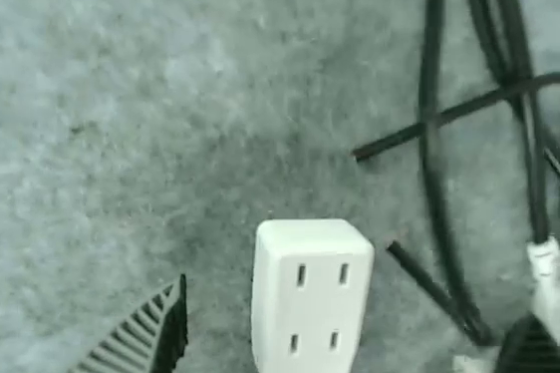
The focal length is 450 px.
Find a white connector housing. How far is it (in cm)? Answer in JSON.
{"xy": [313, 263], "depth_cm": 12.0}
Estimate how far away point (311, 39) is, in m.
0.134
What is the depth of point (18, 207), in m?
0.130
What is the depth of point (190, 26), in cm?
12.9
